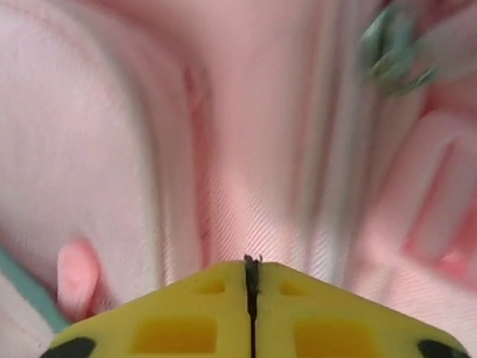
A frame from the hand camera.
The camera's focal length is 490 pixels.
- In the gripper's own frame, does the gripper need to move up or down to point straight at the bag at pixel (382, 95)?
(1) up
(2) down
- 1
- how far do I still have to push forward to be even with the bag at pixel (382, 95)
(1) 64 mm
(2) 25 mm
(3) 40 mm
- 2
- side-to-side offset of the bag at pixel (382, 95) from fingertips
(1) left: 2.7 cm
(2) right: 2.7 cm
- 2
